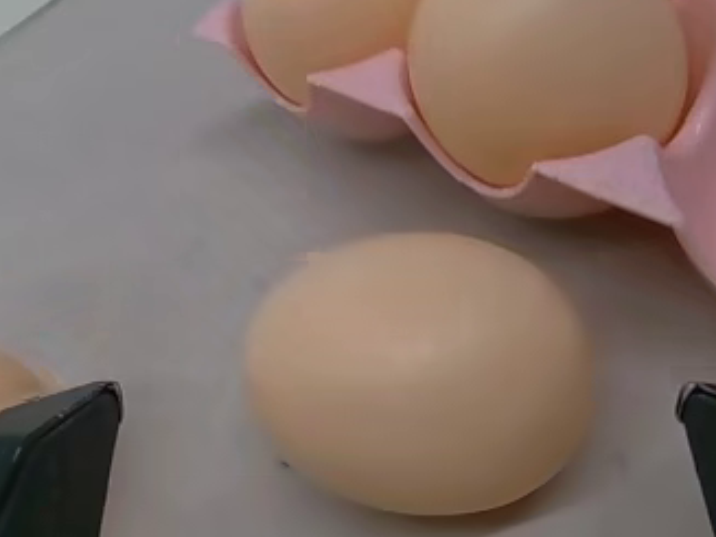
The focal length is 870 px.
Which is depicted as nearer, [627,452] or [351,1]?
[627,452]

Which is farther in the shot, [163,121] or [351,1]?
[163,121]

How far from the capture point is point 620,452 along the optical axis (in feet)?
0.400

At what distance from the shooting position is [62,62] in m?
0.220

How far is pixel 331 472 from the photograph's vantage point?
0.110m

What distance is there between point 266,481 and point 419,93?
6.3cm

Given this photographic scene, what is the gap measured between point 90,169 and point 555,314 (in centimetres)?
11.8

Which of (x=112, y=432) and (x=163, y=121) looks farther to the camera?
(x=163, y=121)

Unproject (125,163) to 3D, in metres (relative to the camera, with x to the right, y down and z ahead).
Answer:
(-0.050, -0.022, 0.187)

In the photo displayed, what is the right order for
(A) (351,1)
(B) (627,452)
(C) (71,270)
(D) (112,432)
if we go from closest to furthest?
1. (D) (112,432)
2. (B) (627,452)
3. (A) (351,1)
4. (C) (71,270)

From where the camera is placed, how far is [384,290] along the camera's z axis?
0.108m

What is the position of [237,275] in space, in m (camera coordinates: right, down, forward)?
(-0.022, 0.001, 0.160)

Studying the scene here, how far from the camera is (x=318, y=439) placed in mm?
108

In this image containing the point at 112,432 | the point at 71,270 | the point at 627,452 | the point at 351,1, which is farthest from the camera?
the point at 71,270

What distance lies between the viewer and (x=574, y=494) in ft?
0.390

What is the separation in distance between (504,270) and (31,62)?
0.160 m

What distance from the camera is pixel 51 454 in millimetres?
78

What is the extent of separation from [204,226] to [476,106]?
0.066m

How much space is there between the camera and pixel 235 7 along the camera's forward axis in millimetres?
164

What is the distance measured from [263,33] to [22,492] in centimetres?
10.2

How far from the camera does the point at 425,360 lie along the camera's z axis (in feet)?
0.339

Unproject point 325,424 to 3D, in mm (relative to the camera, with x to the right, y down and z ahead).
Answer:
(-4, 20, 107)

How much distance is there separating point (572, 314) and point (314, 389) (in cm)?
3.5
